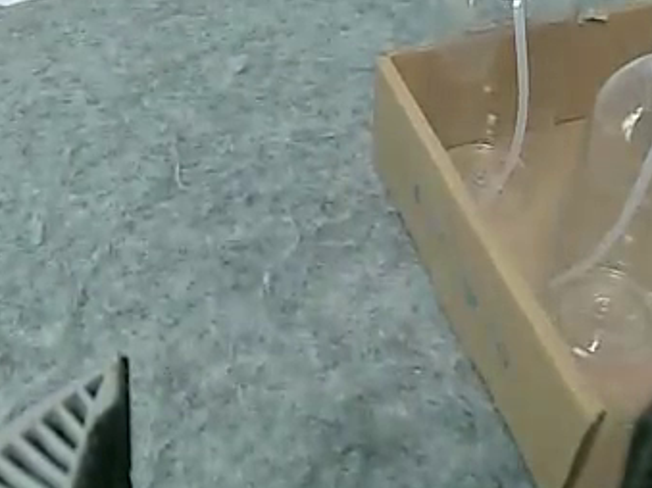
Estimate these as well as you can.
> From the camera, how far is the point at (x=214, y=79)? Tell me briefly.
It's about 36.7 centimeters away.
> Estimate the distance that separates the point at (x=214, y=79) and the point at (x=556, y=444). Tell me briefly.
Close to 20.9 centimeters.
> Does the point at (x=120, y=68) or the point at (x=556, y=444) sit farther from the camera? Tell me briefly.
I'd go with the point at (x=120, y=68).
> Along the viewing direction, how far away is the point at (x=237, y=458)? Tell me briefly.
Close to 25.7 centimeters.
